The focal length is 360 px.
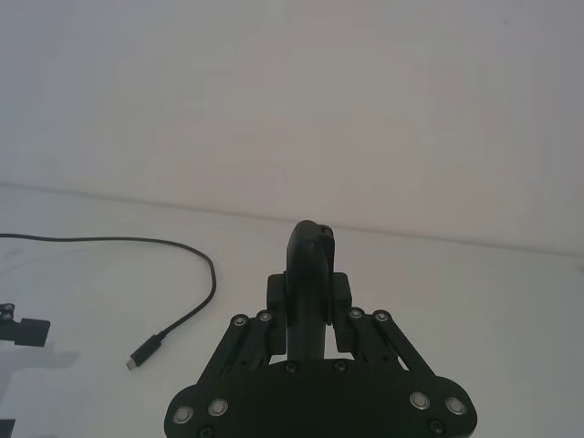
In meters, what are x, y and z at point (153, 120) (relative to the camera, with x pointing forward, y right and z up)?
(0.515, -0.196, 0.142)

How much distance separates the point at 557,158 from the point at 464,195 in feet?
0.348

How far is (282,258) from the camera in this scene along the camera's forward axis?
0.411 meters

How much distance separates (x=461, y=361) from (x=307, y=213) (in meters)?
0.284

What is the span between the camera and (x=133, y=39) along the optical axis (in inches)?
18.47

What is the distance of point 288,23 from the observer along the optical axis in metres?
0.417

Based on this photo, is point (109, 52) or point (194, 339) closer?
point (194, 339)

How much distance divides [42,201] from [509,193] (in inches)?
25.69

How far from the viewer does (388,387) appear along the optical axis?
0.338 feet

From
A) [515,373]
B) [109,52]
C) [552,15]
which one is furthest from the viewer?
[109,52]

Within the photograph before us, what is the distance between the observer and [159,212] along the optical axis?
510mm

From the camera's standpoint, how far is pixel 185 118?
501 millimetres

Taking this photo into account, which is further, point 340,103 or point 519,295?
point 340,103

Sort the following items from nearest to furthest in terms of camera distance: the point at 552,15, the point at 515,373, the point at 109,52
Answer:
the point at 515,373 → the point at 552,15 → the point at 109,52

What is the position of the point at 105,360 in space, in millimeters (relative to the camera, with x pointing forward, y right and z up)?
(296, -154, -118)

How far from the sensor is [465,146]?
431 mm

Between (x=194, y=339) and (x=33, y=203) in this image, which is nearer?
(x=194, y=339)

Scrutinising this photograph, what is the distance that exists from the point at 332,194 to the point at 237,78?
0.647ft

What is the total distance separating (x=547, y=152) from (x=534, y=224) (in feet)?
0.306

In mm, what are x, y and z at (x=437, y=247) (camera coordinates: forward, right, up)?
(429, 177, -34)

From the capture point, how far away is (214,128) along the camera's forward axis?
497 millimetres

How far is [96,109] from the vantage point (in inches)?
20.88

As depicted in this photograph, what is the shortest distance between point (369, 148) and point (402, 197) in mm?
81
